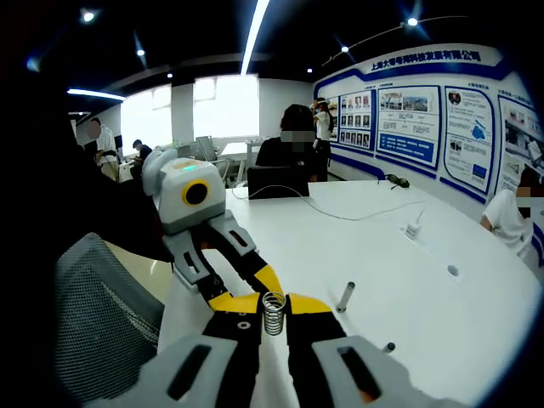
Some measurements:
Let me know the depth of pixel (195,215).
16 cm.
Can you tell how far pixel (274,87) is from the camera?
386 cm.
How far into the scene is pixel (263,278), counting from the camera?
16 cm.
Tell me the depth offset from pixel (376,253) to pixel (138,274).
86 cm.
Not the pixel distance, the real one: how far is pixel (263,278) from pixel (274,87)?
493 cm.
please estimate depth for pixel (281,111)
417 cm.
Find the distance between pixel (189,114) and pixel (138,274).
401 cm.
